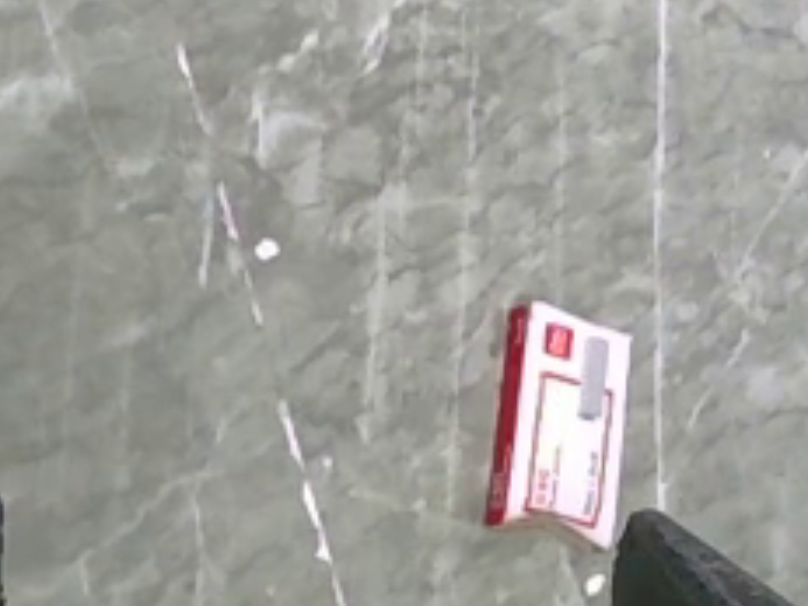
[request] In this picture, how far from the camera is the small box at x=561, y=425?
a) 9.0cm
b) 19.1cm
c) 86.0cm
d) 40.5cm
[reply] d
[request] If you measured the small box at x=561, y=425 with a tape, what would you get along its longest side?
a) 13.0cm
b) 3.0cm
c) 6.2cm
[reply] c
